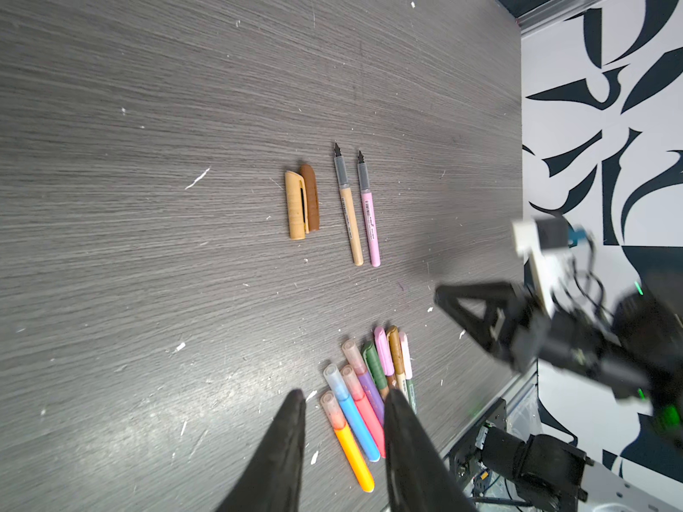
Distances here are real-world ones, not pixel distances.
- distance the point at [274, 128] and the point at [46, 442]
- Around 24.9 centimetres.
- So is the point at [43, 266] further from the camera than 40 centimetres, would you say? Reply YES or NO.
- NO
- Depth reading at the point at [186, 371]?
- About 21.8 centimetres from the camera.
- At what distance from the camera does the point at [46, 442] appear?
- Close to 17.3 centimetres.
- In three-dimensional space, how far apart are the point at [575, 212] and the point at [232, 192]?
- 72.6 centimetres
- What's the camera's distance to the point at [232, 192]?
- Somewhere near 23.0 centimetres.
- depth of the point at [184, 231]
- It's roughly 21.1 centimetres from the lens.
